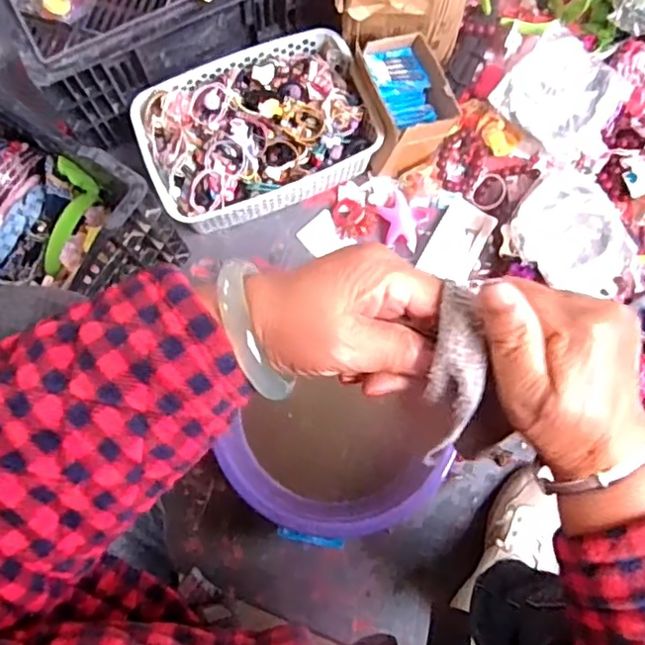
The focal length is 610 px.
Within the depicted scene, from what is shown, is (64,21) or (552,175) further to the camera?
(552,175)

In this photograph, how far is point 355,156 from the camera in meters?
0.807

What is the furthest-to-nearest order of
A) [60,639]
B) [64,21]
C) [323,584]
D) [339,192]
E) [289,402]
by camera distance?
[289,402], [339,192], [323,584], [64,21], [60,639]

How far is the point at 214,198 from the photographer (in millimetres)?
762

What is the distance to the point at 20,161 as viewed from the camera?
2.384 ft

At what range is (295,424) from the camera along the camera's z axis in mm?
1210

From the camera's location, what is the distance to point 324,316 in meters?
0.275

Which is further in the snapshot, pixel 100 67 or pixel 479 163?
pixel 479 163

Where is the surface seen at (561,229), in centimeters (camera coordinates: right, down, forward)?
(31.0, -12.1, 79.1)

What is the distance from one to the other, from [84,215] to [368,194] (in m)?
0.374

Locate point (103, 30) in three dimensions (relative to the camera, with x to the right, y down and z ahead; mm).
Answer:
(-256, -341, 713)

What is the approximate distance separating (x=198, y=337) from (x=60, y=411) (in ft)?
0.226

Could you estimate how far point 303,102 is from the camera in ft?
2.575

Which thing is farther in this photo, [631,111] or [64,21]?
[631,111]

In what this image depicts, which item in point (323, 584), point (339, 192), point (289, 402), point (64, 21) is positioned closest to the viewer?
point (64, 21)

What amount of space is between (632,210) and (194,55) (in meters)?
0.633

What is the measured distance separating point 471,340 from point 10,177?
2.082 feet

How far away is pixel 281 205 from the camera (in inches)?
32.66

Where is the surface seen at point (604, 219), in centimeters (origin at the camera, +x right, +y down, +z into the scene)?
(37.7, -13.8, 81.5)

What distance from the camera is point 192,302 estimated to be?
0.285 metres

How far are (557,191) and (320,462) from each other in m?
0.679

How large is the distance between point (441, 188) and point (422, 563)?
501mm

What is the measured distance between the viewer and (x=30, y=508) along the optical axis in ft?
0.893
